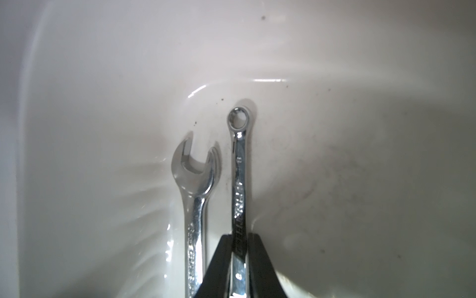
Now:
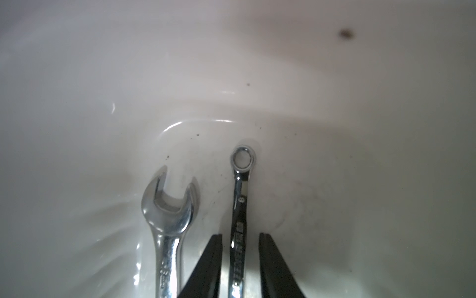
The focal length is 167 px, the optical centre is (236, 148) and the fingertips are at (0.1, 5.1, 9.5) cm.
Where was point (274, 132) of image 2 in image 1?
[303, 94]
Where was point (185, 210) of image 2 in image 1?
[207, 173]
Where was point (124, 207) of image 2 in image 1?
[157, 169]
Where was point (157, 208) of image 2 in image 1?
[184, 170]
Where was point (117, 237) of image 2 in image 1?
[152, 194]
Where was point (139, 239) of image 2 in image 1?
[171, 198]
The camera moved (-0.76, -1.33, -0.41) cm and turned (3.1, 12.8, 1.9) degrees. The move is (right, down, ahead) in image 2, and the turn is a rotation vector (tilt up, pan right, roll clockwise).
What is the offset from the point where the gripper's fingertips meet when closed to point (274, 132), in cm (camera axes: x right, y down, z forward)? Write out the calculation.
Same point in image 1: (303, 94)
Lens distortion: small
Without the rotation = (303, 94) rotated by (-3.1, -12.8, -1.9) degrees = (260, 105)
Shift in y = 105 - 132 = -27 px
Pixels from centre = 105 - 148 = -43 px
Depth = (focal length * move down - pixels from centre * move ahead) / shift = (167 * (-1.33) - (-43) * (-0.41)) / (-27) = (-222.11 - 17.63) / (-27) = -239.74 / (-27) = 8.9 cm
Right of the camera = (x - centre x) * depth / focal length = (274 - 236) * 8.9 / 167 = 2.0 cm
Down from the camera = (y - centre y) * depth / focal length = (132 - 148) * 8.9 / 167 = -0.9 cm
Offset = (right, down, depth) - fingertips = (2.0, -0.9, 8.9) - (0.1, 5.1, 9.5) = (1.9, -6.0, -0.6) cm
If I closed now, would that point be between the fingertips? no
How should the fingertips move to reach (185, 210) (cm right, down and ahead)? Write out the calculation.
Same point in image 1: (207, 173)
Lens distortion: small, but non-square pixels can throw off triangulation
Depth ≈ 9.8 cm
Right of the camera ≈ -3.0 cm
Down from the camera ≈ 3.4 cm
Offset = (right, down, depth) - fingertips = (-3.0, 3.4, 9.8) - (0.1, 5.1, 9.5) = (-3.1, -1.7, 0.3) cm
If I closed now, would that point be between the fingertips? maybe
